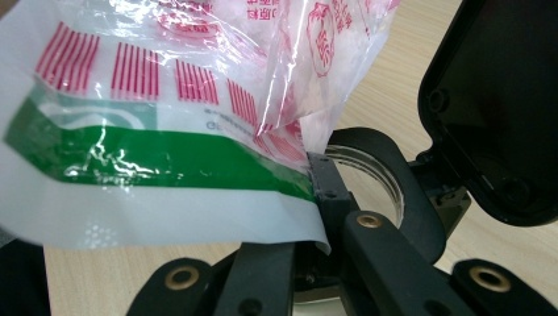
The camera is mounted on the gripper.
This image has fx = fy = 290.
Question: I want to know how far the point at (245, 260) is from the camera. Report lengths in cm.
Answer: 6.0

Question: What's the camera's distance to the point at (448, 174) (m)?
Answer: 0.117

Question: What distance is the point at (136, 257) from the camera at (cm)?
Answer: 19.4

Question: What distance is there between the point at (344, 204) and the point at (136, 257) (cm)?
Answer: 17.2

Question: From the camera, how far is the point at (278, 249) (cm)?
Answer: 6.4

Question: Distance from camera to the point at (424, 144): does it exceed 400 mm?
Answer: no

